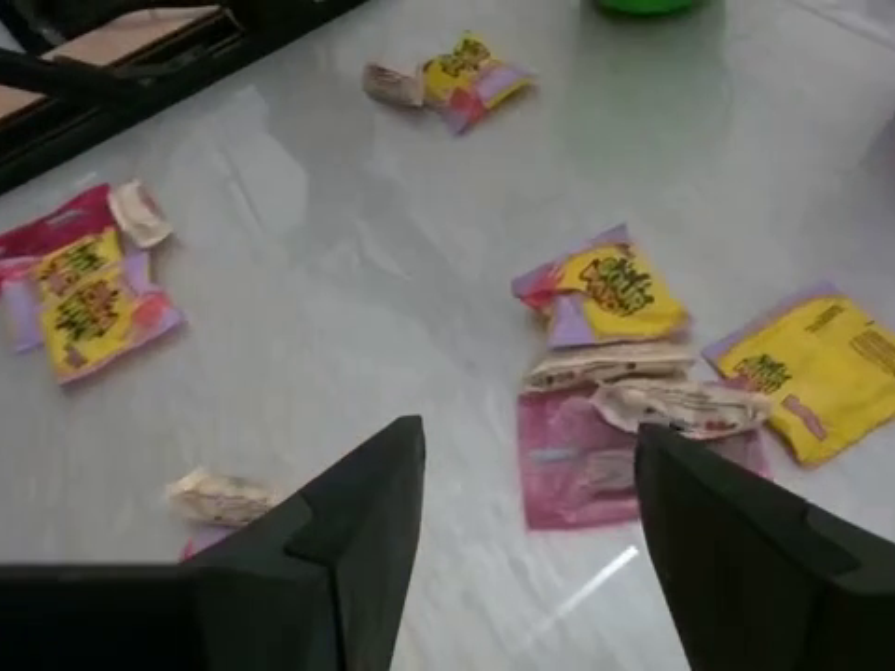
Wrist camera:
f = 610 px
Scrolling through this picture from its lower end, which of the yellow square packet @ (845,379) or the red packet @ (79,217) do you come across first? the yellow square packet
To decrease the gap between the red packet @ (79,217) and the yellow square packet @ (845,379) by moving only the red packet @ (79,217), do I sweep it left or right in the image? right
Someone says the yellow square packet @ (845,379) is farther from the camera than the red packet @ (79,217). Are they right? no
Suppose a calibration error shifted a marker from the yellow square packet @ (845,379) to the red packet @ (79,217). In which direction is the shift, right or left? left
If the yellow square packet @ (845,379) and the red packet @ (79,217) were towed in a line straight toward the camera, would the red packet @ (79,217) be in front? no
